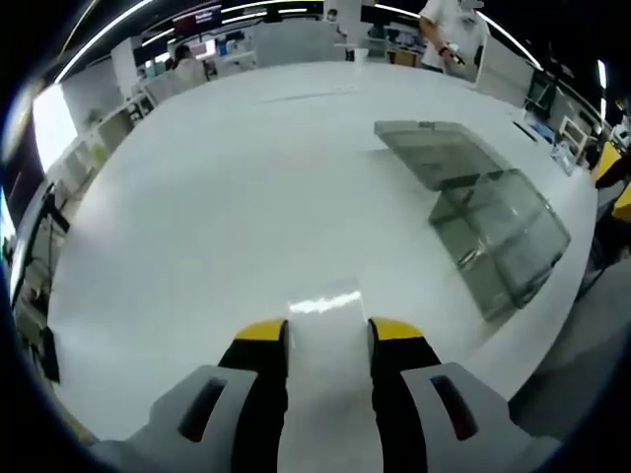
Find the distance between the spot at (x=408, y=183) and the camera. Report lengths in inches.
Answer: ~8.5 inches
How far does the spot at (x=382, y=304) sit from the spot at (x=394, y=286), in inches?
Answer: ~0.7 inches
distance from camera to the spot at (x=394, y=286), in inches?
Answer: ~5.8 inches
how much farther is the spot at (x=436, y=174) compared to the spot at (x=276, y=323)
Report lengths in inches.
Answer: ~2.8 inches
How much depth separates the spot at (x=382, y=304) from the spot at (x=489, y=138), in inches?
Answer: ~7.1 inches
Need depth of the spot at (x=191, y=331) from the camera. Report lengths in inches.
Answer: ~4.9 inches
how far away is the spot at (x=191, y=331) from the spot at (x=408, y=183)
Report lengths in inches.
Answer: ~9.9 inches
